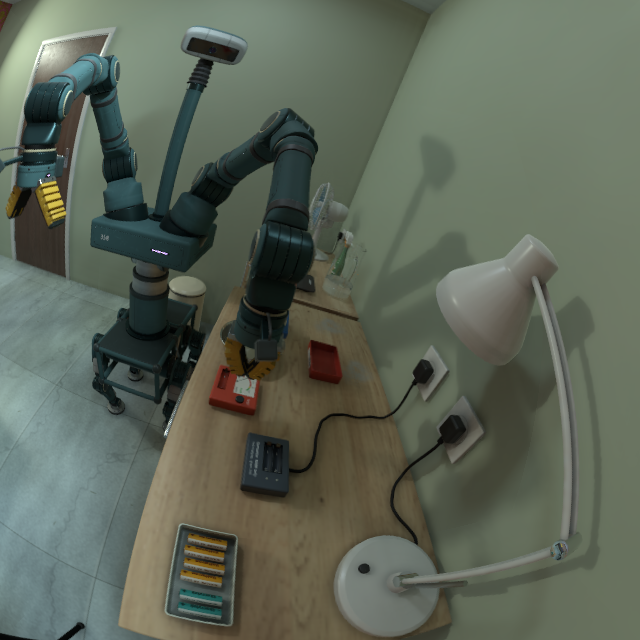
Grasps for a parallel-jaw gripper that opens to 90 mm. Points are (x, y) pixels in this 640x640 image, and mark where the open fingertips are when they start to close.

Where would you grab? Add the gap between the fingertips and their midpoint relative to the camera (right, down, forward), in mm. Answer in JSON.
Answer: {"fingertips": [[166, 567], [239, 582]], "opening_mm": 90, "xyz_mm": [-140, 306, 219]}

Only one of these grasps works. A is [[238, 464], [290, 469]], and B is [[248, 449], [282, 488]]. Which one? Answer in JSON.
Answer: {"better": "A", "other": "too_narrow"}

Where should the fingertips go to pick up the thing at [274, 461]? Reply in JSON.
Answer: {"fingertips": [[236, 461], [292, 471]]}

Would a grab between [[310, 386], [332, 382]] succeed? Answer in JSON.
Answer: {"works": false, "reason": "finger_hits_object"}

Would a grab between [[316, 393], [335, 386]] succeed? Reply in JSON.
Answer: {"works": false, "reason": "misses"}

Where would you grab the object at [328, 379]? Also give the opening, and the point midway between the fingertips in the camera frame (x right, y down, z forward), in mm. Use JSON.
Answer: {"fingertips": [[298, 370], [318, 366]], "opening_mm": 60, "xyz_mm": [-26, 114, 656]}

